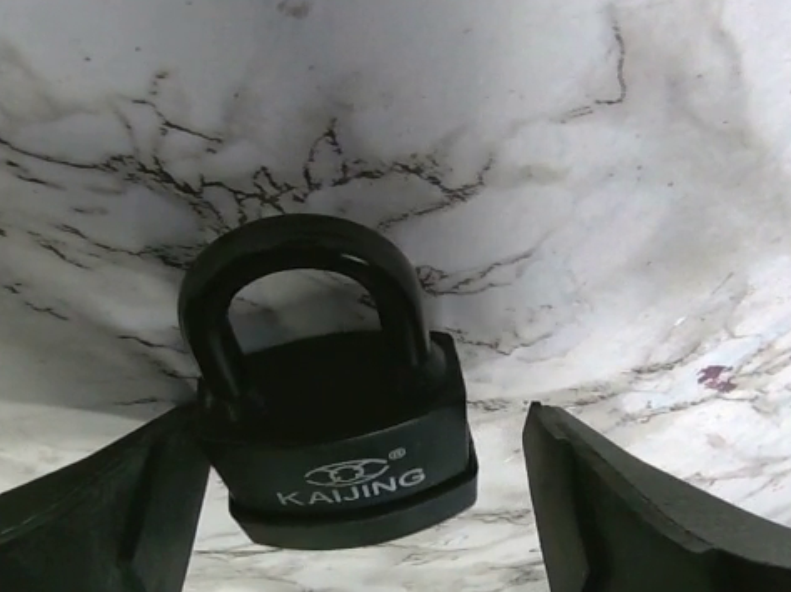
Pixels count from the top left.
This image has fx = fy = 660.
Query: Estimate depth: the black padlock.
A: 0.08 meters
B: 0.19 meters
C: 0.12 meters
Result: C: 0.12 meters
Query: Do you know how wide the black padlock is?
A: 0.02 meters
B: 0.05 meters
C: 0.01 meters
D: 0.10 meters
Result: B: 0.05 meters
